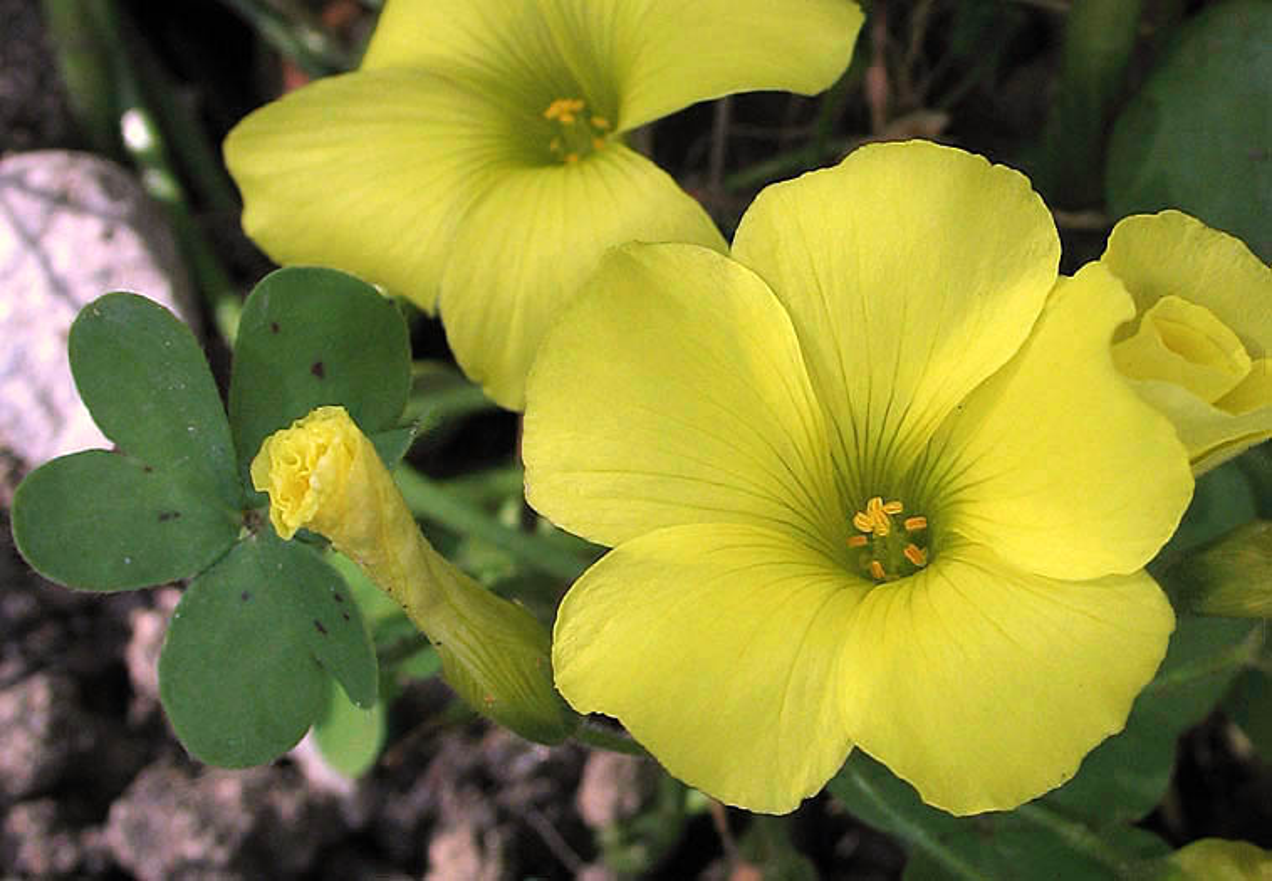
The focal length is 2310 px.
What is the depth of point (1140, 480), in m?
0.114
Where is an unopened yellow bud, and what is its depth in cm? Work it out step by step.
Location: (410, 571)
Edges: (279, 433), (568, 732)
Size in the image = √((568 − 279)² + (732 − 433)²) = 416 px
True size ≈ 2.2 cm
Distance from the camera = focal length × true size ÷ size in the image = 2310 × 2.2 ÷ 416 = 12.2 cm
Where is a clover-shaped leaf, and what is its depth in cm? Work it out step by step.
Location: (205, 504)
Edges: (218, 762), (265, 279)
Size in the image = √((265 − 218)² + (762 − 279)²) = 485 px
True size ≈ 3.0 cm
Distance from the camera = focal length × true size ÷ size in the image = 2310 × 3.0 ÷ 485 = 14.3 cm
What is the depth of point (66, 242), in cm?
19.3
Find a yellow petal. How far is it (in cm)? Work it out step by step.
Location: (901, 289)
Edges: (854, 497), (935, 145)
Size in the image = √((935 − 854)² + (497 − 145)²) = 361 px
True size ≈ 2.0 cm
Distance from the camera = focal length × true size ÷ size in the image = 2310 × 2.0 ÷ 361 = 12.8 cm
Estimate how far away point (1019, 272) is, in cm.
12.1
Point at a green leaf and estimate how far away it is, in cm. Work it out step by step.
Location: (260, 653)
Edges: (193, 754), (323, 563)
Size in the image = √((323 − 193)² + (754 − 563)²) = 231 px
True size ≈ 1.4 cm
Distance from the camera = focal length × true size ÷ size in the image = 2310 × 1.4 ÷ 231 = 14.0 cm
